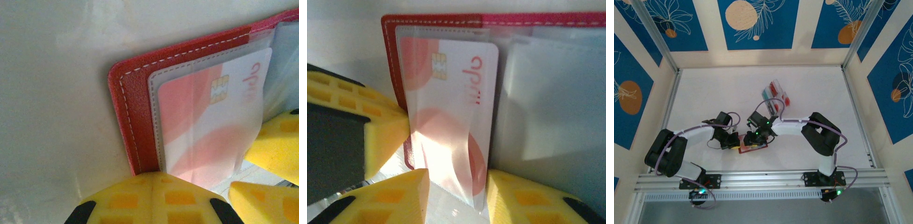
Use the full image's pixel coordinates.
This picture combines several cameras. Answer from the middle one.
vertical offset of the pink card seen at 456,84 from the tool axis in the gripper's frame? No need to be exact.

up 46mm

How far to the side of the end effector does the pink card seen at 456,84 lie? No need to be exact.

left 1mm

